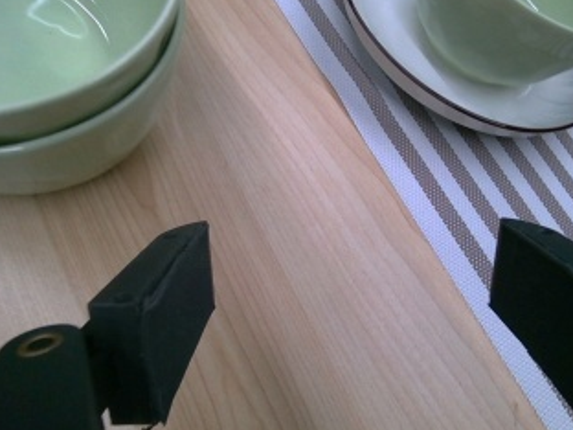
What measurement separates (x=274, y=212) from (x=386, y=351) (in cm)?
8.0

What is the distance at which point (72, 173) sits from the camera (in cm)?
14.3

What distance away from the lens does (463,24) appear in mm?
191

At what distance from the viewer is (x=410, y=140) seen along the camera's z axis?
21.9cm

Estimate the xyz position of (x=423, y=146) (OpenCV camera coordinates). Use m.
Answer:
(0.077, -0.039, 0.219)

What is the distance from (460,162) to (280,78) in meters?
0.11

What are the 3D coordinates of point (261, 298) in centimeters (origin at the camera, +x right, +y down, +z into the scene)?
(-1.0, 3.6, 17.1)

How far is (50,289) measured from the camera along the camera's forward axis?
158 millimetres

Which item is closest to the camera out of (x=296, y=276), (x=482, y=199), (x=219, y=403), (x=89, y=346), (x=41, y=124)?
(x=89, y=346)

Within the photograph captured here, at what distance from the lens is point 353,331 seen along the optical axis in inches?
6.84

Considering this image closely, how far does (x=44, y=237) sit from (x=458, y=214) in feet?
0.63

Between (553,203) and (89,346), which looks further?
(553,203)

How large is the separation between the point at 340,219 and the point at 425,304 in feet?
0.19

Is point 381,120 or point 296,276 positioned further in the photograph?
point 381,120

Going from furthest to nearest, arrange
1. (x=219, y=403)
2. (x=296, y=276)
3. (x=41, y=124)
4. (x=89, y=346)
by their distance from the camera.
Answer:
(x=296, y=276) > (x=219, y=403) > (x=41, y=124) > (x=89, y=346)

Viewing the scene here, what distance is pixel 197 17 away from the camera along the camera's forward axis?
0.724 feet

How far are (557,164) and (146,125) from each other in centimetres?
23.7

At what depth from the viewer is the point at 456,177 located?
0.22 metres

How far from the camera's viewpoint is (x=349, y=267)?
0.604 ft

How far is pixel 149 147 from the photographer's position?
0.613ft

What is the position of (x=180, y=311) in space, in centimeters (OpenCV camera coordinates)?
(-2.0, 1.9, 8.0)

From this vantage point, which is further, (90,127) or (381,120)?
(381,120)

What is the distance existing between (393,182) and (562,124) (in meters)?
0.10
